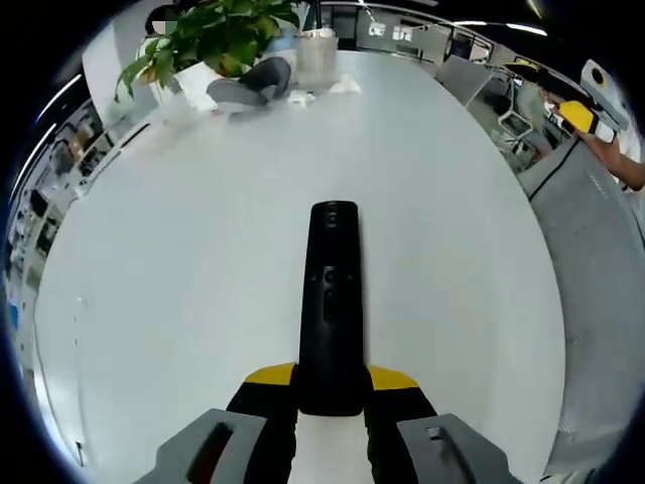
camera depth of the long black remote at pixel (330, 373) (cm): 9.9
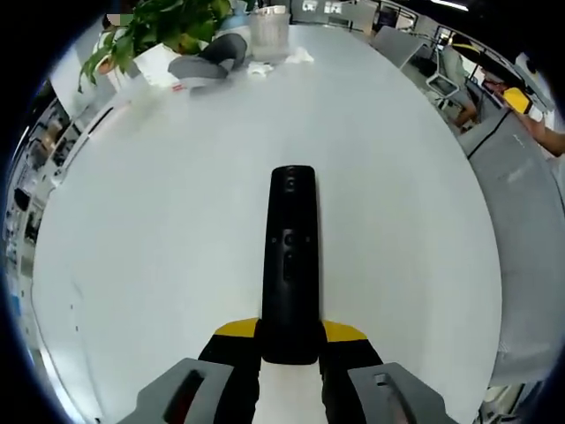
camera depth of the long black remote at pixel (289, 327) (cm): 9.7
